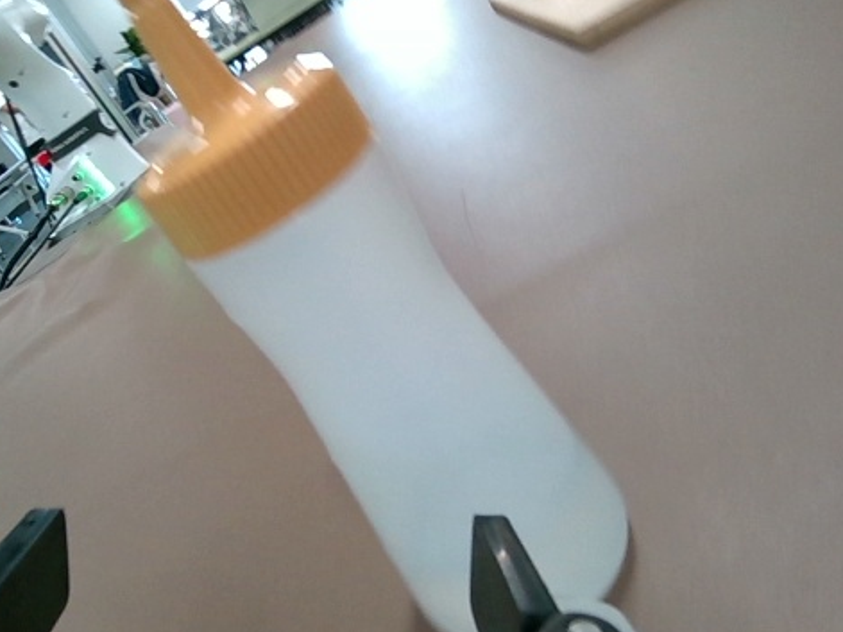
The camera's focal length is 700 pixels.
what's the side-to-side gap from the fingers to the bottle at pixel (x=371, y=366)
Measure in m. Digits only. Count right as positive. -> 0.022
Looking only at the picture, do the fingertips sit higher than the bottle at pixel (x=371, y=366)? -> no
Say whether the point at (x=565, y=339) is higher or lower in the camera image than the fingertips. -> higher
